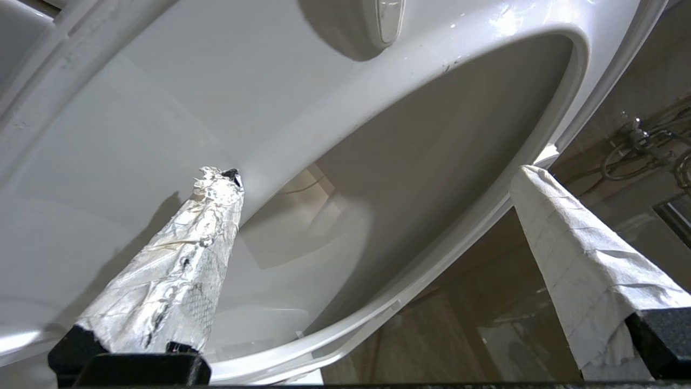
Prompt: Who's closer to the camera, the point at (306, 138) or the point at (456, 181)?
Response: The closer one is the point at (306, 138).

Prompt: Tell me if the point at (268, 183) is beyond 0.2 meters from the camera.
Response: no

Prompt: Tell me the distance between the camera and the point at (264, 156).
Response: 0.13 meters, roughly.

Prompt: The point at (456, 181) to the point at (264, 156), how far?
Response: Looks like 0.17 meters.

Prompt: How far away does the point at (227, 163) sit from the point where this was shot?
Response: Roughly 0.12 meters from the viewpoint.

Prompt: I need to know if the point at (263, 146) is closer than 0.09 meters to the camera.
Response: no

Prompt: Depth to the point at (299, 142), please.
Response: 0.13 meters.

